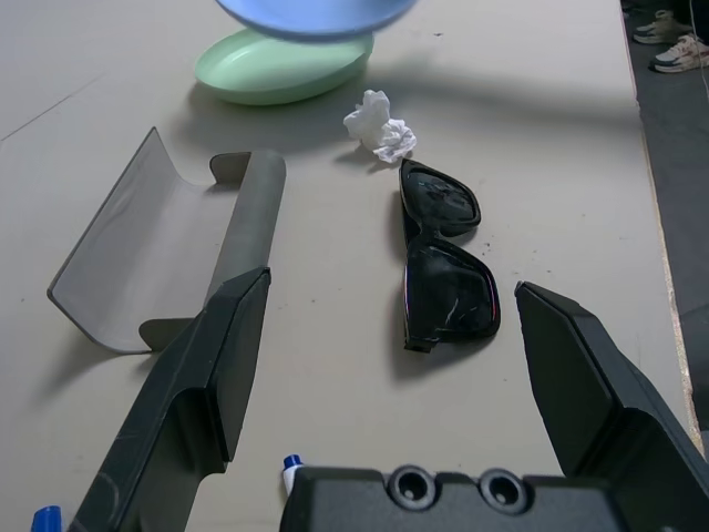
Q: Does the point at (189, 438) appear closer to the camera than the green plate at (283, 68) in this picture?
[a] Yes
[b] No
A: [a]
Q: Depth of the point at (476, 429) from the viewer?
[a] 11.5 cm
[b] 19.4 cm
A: [b]
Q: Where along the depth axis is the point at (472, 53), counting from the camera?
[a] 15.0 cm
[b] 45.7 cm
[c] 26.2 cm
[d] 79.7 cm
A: [b]
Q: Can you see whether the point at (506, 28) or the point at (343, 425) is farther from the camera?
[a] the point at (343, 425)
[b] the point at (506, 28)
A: [b]
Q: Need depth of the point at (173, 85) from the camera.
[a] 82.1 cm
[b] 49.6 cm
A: [b]
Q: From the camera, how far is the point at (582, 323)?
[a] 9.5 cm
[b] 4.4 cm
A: [a]
